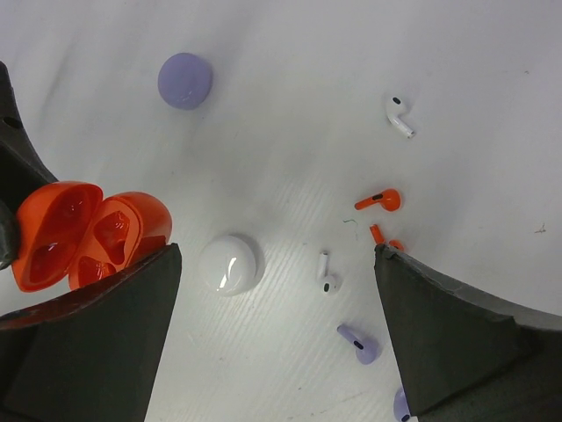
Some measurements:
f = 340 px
The z-distance from the camera to the red earbud at pixel 380,200 is 24.6 cm.
Ranking the table at pixel 290,53 and pixel 527,328 by depth, the farther comes out as the table at pixel 290,53.
The camera sees the white earbuds at pixel 398,116 at a depth of 25.4 cm.
Between pixel 218,35 and pixel 493,89, the nearer to the camera turns out to be pixel 493,89.
The 3D distance between the red earbud at pixel 380,200 and pixel 527,328 comes to 19.0 cm.
The depth of pixel 173,67 is 30.3 cm.
Given pixel 321,338 and pixel 170,374, the farther one from the lens is pixel 170,374.
